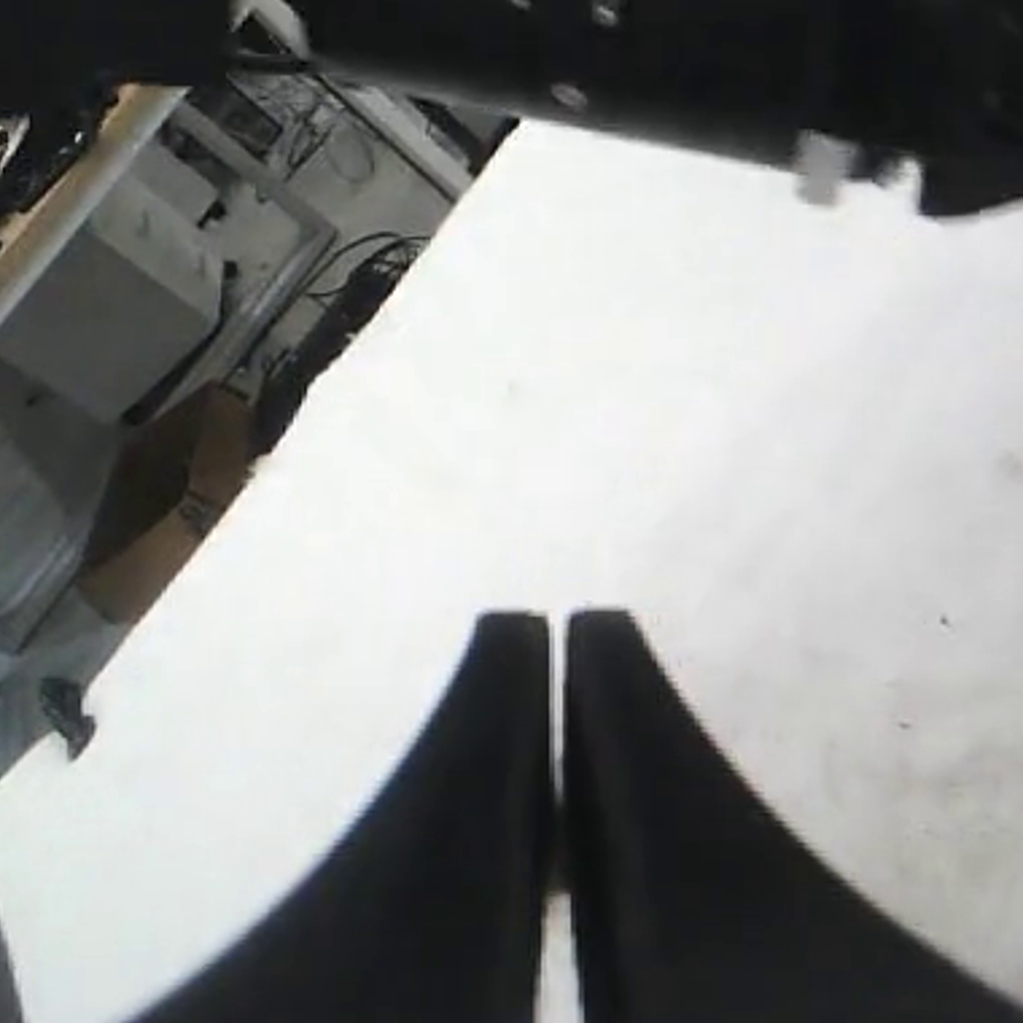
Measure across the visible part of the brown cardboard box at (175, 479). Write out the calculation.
True span ~ 41.8 cm
Endpoints: (87, 596), (238, 397)
Span in the image = sqrt((238 - 87)**2 + (596 - 397)**2) = 250 px
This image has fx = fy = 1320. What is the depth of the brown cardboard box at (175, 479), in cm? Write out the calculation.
Distance = focal length * true span / span in the image = 1320 * 41.8 / 250 = 220.7 cm
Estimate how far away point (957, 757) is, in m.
0.361
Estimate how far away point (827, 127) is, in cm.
22.6
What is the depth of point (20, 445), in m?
3.521
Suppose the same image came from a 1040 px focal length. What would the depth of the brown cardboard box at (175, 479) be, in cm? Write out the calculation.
Distance = focal length * true span / span in the image = 1040 * 41.8 / 250 = 173.9 cm
